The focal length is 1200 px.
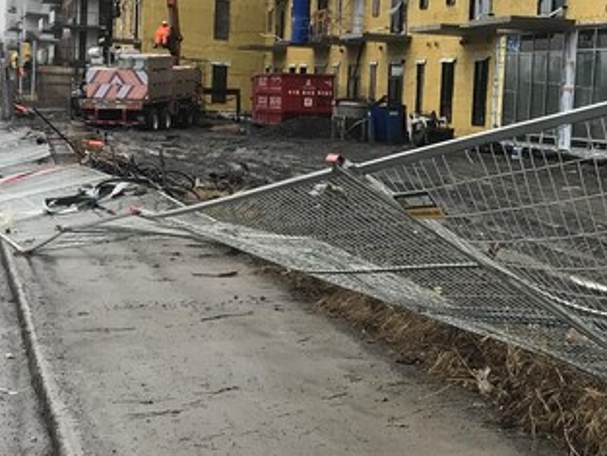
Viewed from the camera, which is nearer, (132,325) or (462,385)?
(462,385)

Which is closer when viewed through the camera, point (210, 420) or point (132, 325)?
point (210, 420)

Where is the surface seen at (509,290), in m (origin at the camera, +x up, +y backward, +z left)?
(-0.29, -5.47, -0.94)

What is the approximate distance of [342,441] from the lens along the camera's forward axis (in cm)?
553

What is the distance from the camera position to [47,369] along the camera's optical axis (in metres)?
6.97

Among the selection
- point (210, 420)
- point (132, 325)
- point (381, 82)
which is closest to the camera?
point (210, 420)

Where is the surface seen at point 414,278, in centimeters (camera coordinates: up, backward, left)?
(-27, -640, -59)

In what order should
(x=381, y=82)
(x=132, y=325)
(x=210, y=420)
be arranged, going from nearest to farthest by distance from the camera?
1. (x=210, y=420)
2. (x=132, y=325)
3. (x=381, y=82)

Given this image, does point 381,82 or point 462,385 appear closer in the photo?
point 462,385

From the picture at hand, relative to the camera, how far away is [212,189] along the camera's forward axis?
16.4 metres

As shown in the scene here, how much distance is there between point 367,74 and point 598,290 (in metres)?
48.2

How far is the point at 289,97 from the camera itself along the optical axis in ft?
152

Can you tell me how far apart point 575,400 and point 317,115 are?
41078mm

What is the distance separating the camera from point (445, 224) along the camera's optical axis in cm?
574

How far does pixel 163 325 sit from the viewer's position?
8.28 metres

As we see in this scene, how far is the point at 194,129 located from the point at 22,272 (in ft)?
123

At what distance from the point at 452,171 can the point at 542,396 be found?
121 cm

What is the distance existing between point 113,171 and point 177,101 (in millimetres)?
27991

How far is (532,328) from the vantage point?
18.6 ft

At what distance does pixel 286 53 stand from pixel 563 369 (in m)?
61.8

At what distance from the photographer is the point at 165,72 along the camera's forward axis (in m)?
43.8

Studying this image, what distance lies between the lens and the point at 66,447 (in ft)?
17.9

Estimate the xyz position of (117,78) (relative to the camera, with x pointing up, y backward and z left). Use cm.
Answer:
(500, -4188, 612)
